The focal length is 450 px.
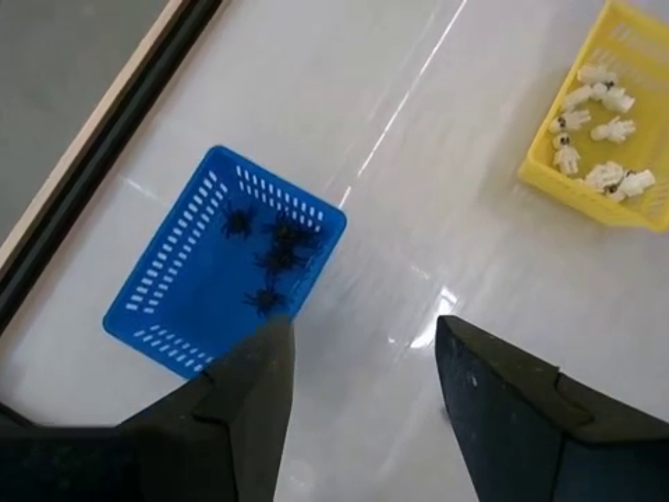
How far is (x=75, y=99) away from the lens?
1250 mm

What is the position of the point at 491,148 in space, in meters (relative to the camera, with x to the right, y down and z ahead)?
(0.135, -0.088, 0.392)

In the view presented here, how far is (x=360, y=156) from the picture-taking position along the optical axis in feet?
1.272

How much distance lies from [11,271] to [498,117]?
0.423 meters

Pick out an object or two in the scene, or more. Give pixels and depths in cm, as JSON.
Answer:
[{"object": "blue basket", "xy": [225, 261], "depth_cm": 36.5}]

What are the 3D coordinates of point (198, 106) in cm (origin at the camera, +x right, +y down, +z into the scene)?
(-11.8, -12.6, 39.1)

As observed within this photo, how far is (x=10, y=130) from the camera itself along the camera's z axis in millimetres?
1235

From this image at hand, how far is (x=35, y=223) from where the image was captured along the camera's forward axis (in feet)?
1.178

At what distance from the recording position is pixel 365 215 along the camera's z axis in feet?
1.246

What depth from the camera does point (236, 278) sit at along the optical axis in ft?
1.193

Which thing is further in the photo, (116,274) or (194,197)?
(116,274)

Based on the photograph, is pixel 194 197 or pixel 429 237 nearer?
pixel 194 197

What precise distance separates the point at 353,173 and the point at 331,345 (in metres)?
0.144

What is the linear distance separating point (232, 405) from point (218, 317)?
30.8 cm

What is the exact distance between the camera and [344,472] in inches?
13.68

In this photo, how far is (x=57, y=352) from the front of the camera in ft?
1.165

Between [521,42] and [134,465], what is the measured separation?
1.524 ft

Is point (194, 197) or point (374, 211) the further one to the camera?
point (374, 211)
